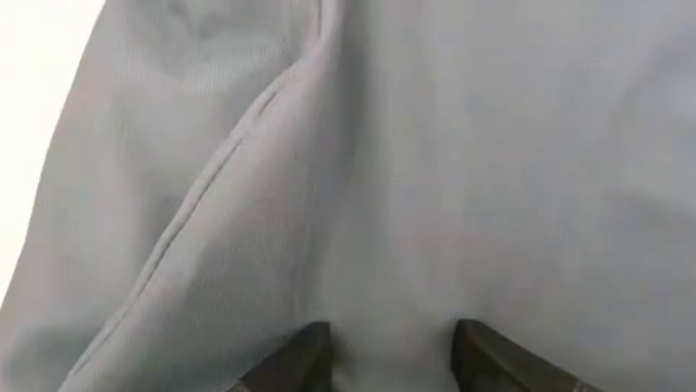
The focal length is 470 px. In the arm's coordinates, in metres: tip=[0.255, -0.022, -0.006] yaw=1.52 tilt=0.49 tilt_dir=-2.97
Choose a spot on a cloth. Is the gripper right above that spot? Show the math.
Cloth: pixel (382, 368)
Going straight down, the gripper lands at: (393, 347)
Gap right in the picture ≈ -0.003 m
Gap up in the picture ≈ -0.004 m
Picture right, in the arm's axes = (cos(yaw), sin(yaw)) = (cos(1.52), sin(1.52)) = (0.051, 0.999)
Picture up, in the arm's axes = (-sin(yaw), cos(yaw)) = (-0.999, 0.051)
Move = gap right × picture right + gap up × picture up = -0.003 × (0.051, 0.999) + (-0.004) × (-0.999, 0.051) = (0.004, -0.003) m
Goal = tip + move = (0.255, -0.022) + (0.004, -0.003) = (0.259, -0.025) m
Distance to move = √(0.004² + (-0.003)²) = 0.005 m
Lined up (within 0.02 m)? 0.005 < 0.02, so yes
